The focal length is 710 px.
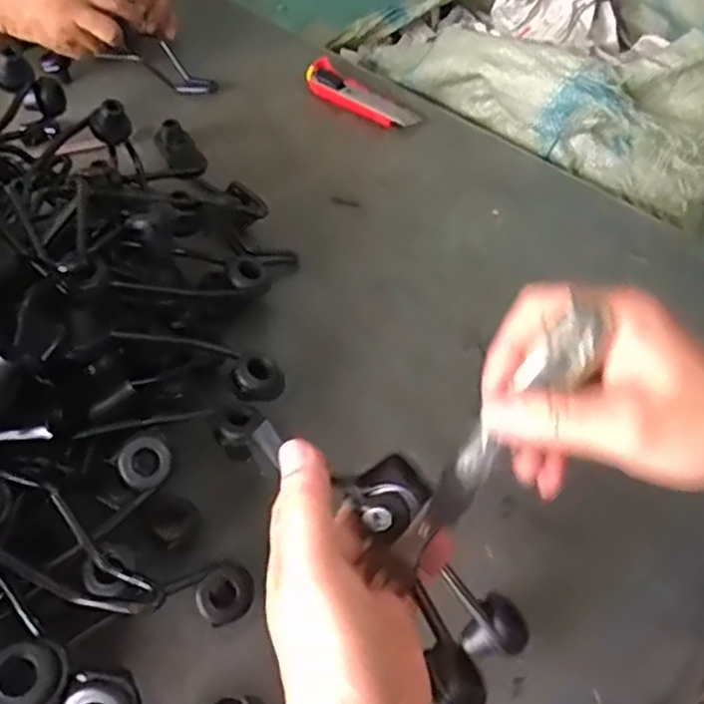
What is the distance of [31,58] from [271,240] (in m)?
0.387

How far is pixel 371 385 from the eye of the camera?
550 millimetres

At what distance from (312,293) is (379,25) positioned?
0.578 metres

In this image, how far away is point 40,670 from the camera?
1.041ft

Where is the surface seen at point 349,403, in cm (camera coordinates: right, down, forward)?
(-0.2, 3.9, 53.7)

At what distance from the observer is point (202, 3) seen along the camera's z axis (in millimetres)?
880

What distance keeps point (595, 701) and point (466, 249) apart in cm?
37.0

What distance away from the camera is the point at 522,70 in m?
0.701

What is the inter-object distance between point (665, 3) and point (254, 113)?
23.81 inches

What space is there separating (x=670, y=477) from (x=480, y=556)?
19.0cm

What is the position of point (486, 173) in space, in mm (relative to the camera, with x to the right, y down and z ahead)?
(131, -175, 689)

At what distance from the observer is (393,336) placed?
1.905 ft

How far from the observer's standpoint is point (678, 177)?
0.697 m

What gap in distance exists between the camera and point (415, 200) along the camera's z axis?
2.220 feet

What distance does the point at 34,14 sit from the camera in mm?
700

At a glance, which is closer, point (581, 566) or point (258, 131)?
point (581, 566)

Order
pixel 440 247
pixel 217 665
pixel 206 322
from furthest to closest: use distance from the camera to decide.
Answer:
pixel 440 247
pixel 206 322
pixel 217 665

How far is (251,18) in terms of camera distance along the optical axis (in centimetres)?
88.7

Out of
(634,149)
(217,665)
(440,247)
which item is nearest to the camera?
(217,665)

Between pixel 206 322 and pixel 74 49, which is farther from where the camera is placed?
pixel 74 49

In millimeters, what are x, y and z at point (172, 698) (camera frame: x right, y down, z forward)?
(-101, 193, 394)

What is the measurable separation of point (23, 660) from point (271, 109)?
0.607 meters
